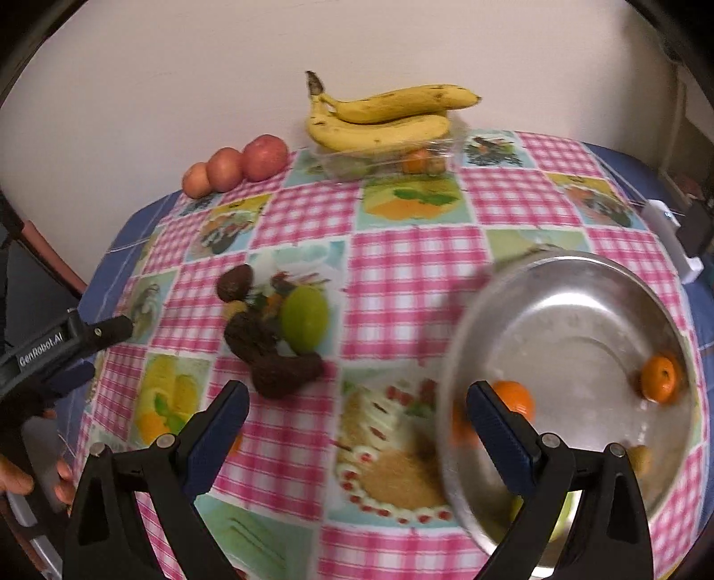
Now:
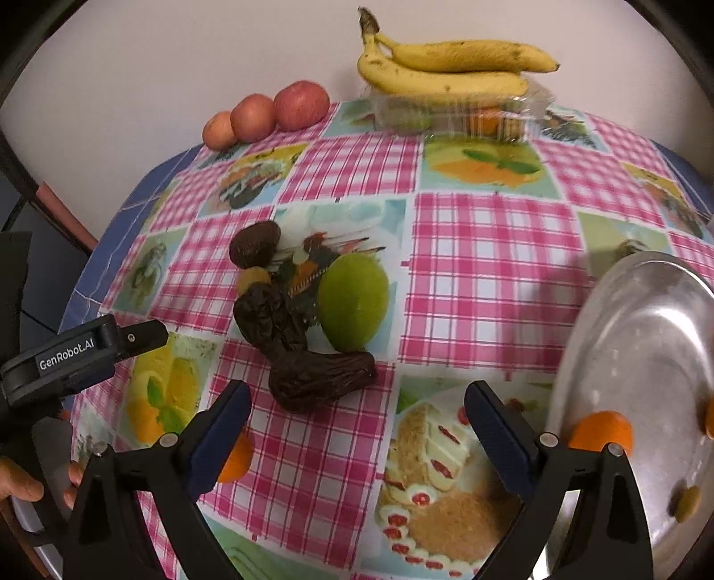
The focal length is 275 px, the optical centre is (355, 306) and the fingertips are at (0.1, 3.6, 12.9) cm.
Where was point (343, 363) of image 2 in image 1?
[300, 363]
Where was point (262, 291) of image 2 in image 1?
[242, 317]
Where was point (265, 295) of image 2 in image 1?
[245, 320]
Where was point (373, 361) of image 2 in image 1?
[320, 360]
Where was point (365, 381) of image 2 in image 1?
[315, 373]
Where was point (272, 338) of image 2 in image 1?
[251, 350]
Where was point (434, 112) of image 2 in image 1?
[368, 162]
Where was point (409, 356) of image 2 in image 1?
[347, 355]
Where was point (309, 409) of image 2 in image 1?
[280, 399]
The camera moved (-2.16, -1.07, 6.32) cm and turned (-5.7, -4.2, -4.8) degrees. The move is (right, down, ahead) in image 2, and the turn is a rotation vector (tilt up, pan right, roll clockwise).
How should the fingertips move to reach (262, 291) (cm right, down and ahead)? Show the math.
In image 1: (242, 317)
Lens distortion: too large to triangulate
Estimated depth ≈ 15.5 cm
Right of the camera ≈ -5.5 cm
Down from the camera ≈ -0.9 cm
Offset = (right, down, depth) − fingertips = (-5.5, -0.9, 15.5) − (0.1, 3.6, 12.9) = (-5.6, -4.5, 2.6) cm
Between the fingers? no
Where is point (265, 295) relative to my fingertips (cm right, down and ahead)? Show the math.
In image 1: (245, 320)
Lens distortion: too large to triangulate
Estimated depth ≈ 15.3 cm
Right of the camera ≈ -5.2 cm
Down from the camera ≈ -0.6 cm
Offset = (right, down, depth) − fingertips = (-5.2, -0.6, 15.3) − (0.1, 3.6, 12.9) = (-5.3, -4.2, 2.4) cm
Between the fingers? no
